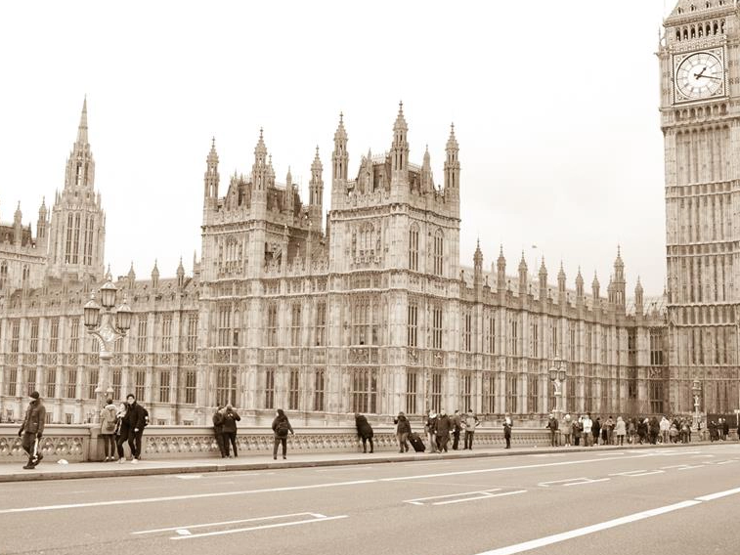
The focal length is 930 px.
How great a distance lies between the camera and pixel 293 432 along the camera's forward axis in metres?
32.8

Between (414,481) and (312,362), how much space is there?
3347 centimetres

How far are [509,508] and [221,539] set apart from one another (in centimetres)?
666

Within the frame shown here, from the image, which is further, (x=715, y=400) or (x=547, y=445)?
(x=715, y=400)

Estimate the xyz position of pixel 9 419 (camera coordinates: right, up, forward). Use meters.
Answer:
(-28.65, -11.31, 73.89)

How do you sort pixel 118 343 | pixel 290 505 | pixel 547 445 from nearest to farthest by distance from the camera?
pixel 290 505, pixel 547 445, pixel 118 343

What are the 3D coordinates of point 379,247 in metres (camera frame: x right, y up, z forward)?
(0.55, 1.72, 54.44)

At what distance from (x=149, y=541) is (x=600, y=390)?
69.1 meters

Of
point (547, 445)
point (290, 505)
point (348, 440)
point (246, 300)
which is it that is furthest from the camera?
point (246, 300)

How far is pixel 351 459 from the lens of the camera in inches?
1218

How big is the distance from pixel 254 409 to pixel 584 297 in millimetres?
32822

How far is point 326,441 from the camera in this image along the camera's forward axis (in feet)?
117

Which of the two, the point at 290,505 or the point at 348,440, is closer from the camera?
the point at 290,505

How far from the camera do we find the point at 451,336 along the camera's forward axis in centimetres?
5569

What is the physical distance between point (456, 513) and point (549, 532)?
242 cm

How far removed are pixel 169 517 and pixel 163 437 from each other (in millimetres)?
15119

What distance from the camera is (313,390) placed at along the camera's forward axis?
56200 millimetres

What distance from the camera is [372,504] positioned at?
17.2 meters

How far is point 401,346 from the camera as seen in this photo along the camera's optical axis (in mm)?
52407

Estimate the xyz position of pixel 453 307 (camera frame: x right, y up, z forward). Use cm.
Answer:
(493, -179, 5585)

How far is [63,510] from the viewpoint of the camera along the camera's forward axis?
49.4ft

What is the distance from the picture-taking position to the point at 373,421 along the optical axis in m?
49.5
